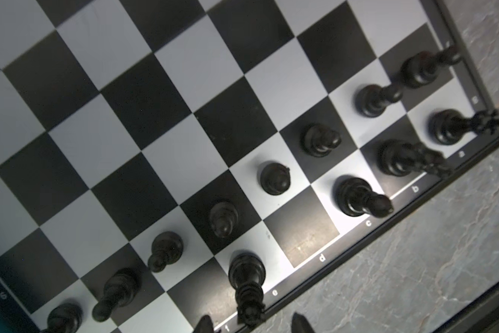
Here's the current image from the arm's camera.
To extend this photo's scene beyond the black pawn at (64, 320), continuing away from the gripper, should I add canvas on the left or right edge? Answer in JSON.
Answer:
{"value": "left"}
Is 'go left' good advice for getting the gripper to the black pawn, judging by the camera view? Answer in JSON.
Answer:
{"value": "yes"}
